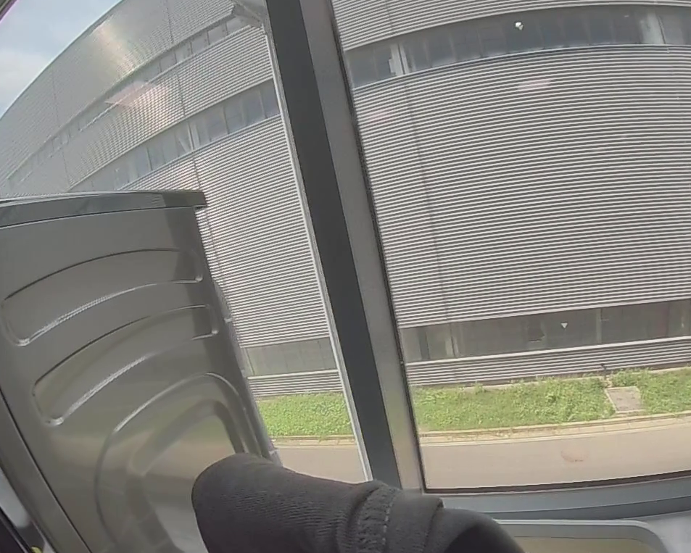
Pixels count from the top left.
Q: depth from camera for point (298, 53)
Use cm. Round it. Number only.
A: 64
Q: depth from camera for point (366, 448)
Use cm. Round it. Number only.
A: 70
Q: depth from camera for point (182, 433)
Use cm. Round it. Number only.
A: 45
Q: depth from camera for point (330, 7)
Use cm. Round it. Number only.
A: 69
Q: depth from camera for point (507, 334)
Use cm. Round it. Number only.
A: 70
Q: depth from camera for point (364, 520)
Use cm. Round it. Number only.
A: 8
